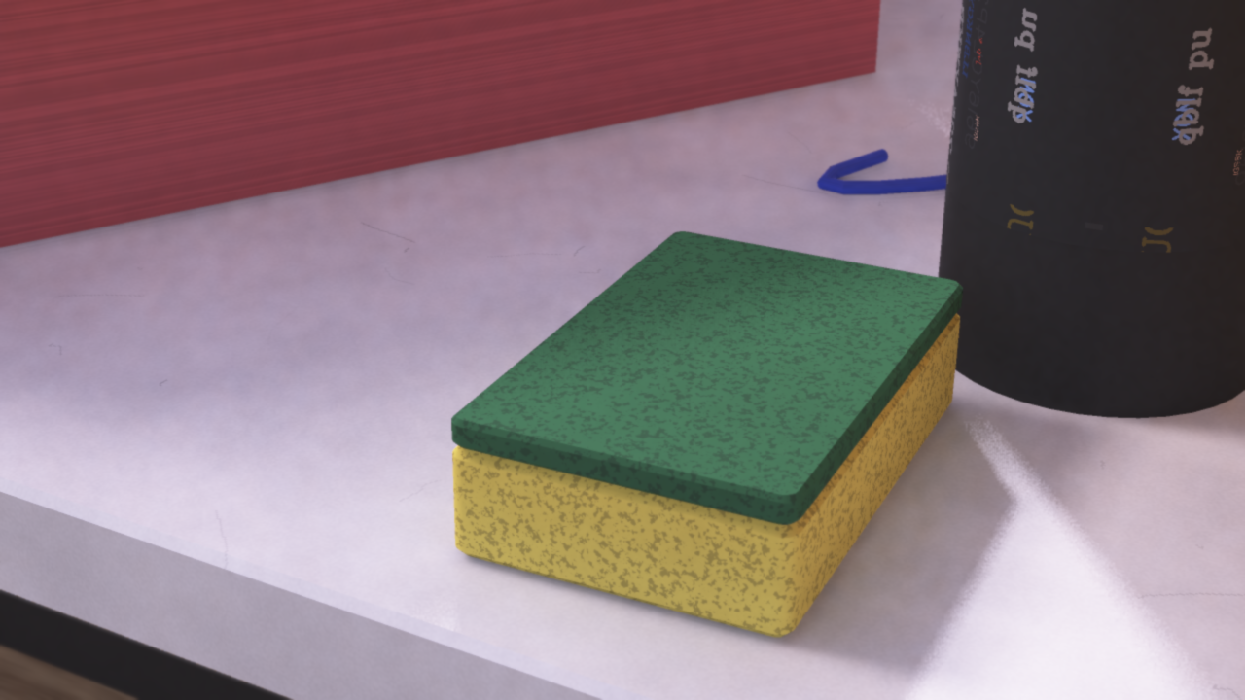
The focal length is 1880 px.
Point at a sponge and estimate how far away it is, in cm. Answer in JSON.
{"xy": [709, 429], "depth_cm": 34.8}
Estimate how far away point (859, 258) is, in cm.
50.2
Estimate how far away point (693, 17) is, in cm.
59.9
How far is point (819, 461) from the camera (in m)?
0.337
